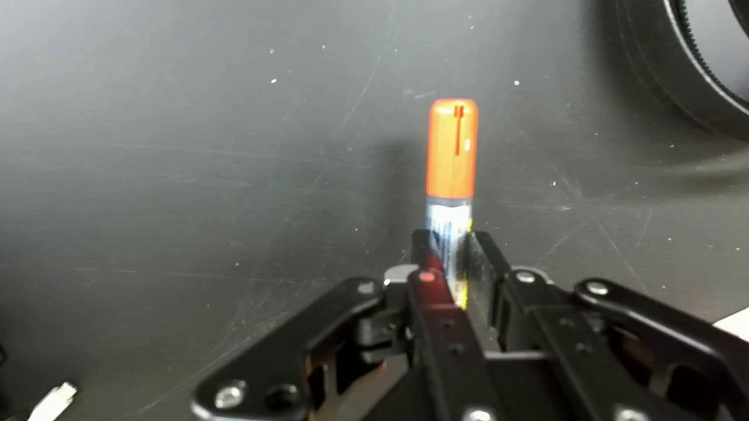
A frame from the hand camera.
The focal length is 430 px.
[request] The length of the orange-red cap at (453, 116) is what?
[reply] Roughly 1.4 in.
